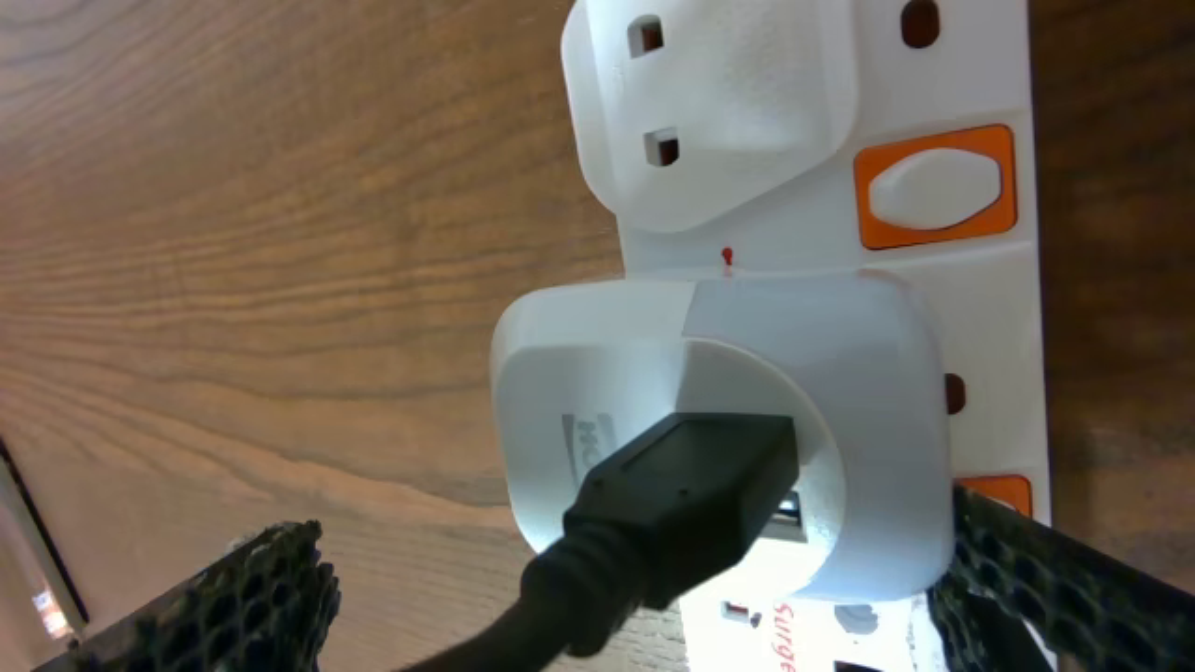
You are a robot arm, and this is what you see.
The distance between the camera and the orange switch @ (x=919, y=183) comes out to 8.7 centimeters.
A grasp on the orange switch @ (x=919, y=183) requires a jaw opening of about 1.5 centimeters.
